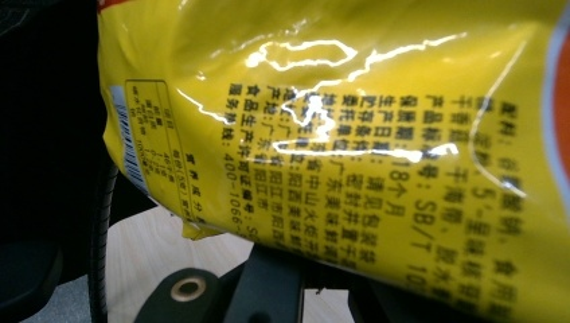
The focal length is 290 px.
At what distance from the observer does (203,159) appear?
64mm

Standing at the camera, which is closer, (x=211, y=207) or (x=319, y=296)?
(x=211, y=207)

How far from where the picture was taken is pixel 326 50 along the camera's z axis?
0.058 meters

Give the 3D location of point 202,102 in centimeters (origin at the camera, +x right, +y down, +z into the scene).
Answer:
(-1.7, -1.2, 6.2)

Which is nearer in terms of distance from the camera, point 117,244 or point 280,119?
point 280,119

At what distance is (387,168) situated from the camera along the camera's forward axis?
49 mm

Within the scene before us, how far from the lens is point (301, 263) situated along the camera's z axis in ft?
0.209

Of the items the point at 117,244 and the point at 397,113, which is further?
the point at 117,244

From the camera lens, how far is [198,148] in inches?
2.51

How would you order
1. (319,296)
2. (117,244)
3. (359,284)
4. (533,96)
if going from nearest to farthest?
(533,96), (359,284), (319,296), (117,244)

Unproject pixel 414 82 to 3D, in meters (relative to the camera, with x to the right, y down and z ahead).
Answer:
(0.023, -0.014, 0.051)

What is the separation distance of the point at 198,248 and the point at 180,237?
3.1 centimetres

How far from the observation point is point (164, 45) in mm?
64

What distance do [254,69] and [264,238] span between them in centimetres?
3.6

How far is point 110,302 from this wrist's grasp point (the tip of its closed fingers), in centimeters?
23.0

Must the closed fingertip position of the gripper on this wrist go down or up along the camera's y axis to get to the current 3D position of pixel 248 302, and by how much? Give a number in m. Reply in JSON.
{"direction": "down", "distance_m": 0.020}

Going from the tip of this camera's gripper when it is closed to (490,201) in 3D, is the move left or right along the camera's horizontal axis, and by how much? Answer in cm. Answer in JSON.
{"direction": "right", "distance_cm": 2.3}

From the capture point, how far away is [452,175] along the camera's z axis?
0.046 meters

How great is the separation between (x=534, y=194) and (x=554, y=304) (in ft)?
0.055

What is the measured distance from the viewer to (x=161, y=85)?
6.5cm

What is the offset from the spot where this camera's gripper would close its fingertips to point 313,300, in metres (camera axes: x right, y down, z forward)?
(0.013, 0.099, 0.107)

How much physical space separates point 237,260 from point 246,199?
22.5 cm

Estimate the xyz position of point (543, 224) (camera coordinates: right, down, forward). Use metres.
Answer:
(0.038, 0.009, 0.042)

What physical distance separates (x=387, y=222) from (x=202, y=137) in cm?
4.0

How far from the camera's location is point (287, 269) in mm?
62

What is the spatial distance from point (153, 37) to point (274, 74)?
0.098ft

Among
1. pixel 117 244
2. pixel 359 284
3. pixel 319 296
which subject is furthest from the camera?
pixel 117 244
